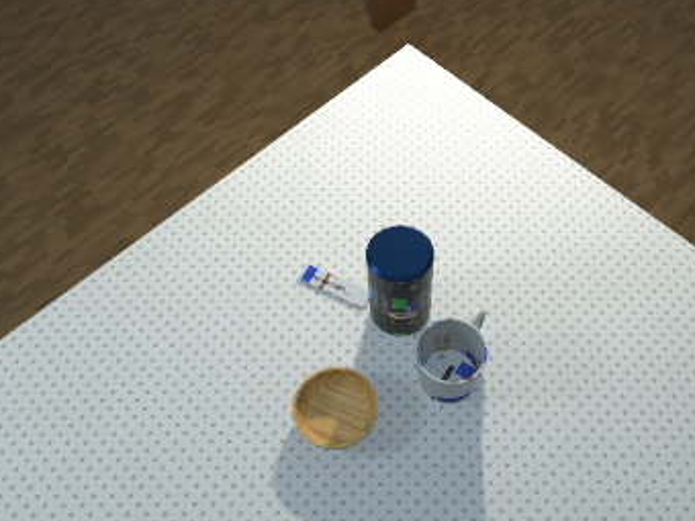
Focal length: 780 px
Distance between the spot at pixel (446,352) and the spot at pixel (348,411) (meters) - 0.120 m
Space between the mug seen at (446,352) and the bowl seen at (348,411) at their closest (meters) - 0.046 m
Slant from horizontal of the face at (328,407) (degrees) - 0 deg
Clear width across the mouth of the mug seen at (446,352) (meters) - 0.066 m
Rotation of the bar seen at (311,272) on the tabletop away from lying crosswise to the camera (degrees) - 29 deg
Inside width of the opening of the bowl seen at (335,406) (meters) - 0.078 m
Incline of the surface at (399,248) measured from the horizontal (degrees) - 0 deg
